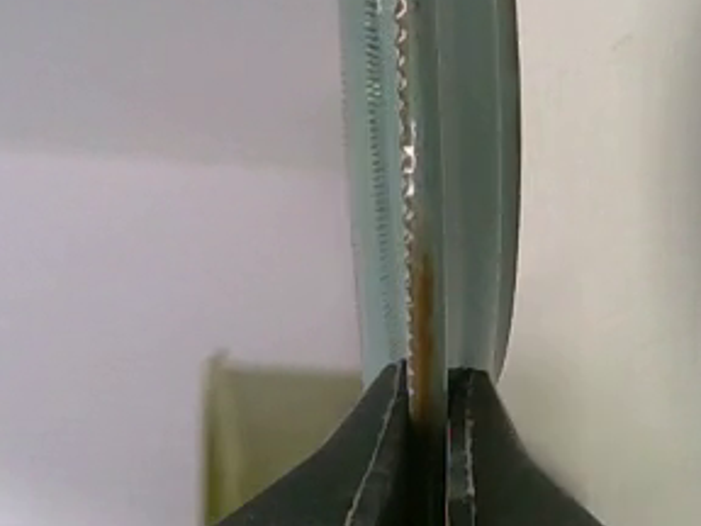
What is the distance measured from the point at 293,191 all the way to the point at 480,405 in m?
0.850

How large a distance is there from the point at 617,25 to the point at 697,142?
97mm

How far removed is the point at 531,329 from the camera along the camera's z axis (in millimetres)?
525

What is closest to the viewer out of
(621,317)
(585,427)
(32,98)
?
(621,317)

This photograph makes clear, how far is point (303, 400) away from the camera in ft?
2.052

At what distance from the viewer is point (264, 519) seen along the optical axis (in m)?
0.088

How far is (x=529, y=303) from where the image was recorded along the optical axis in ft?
1.741

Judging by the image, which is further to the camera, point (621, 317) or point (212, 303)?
point (212, 303)

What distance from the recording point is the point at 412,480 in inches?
3.81

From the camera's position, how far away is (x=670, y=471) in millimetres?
369

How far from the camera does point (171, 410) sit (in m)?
0.880

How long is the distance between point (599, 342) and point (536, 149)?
0.136 meters

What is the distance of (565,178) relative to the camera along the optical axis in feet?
1.588

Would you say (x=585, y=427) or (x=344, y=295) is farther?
(x=344, y=295)

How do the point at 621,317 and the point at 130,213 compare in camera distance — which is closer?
the point at 621,317

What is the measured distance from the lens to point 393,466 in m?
0.103

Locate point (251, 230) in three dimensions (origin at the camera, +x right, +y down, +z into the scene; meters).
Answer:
(-0.093, -0.031, 0.944)

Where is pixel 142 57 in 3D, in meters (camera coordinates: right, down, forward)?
(-0.160, -0.160, 0.775)

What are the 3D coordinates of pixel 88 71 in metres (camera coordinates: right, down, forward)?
(-0.205, -0.151, 0.794)

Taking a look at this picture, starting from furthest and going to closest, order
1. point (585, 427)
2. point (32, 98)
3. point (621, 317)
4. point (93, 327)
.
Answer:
point (93, 327), point (32, 98), point (585, 427), point (621, 317)

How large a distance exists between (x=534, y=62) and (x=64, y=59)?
40.5 centimetres

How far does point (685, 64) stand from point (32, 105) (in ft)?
2.034
